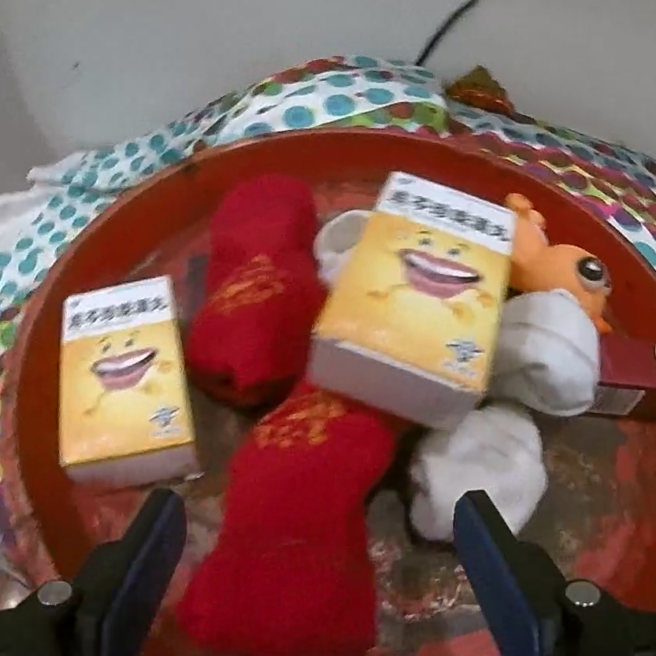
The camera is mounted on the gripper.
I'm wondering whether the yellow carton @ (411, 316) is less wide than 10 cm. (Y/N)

Y

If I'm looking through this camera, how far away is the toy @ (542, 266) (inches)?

8.2 in

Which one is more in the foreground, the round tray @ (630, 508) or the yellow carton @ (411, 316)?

The yellow carton

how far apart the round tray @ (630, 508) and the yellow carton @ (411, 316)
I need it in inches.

5.6 in

